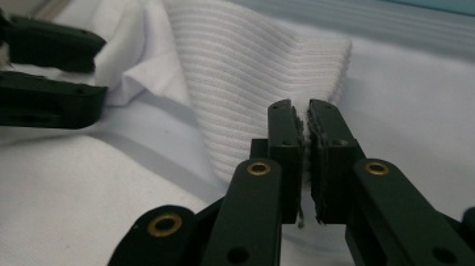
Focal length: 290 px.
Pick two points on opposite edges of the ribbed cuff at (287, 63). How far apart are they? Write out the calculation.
True size ≈ 6.6 cm
Edge pixels: (188, 91), (351, 46)
Apparent size = sqrt((351 - 188)^2 + (91 - 46)^2) = 169 px
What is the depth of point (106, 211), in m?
0.108
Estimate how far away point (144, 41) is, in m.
0.156
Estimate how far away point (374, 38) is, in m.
0.146
